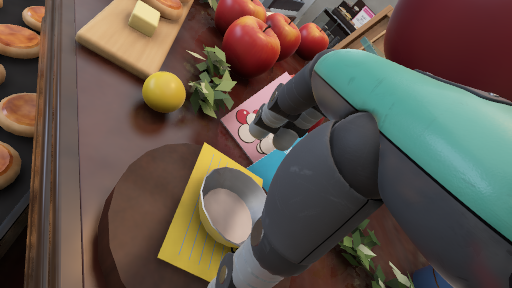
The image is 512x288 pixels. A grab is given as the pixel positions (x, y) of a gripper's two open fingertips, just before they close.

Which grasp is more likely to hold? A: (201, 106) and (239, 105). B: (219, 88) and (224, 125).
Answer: B

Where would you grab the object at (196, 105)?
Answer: [[191, 80], [223, 123]]

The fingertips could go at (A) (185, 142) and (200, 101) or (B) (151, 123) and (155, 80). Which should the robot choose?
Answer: B

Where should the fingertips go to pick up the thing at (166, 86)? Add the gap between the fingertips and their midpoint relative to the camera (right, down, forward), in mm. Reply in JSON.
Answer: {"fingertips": [[129, 108], [191, 110]], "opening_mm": 74, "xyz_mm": [-97, -36, 302]}

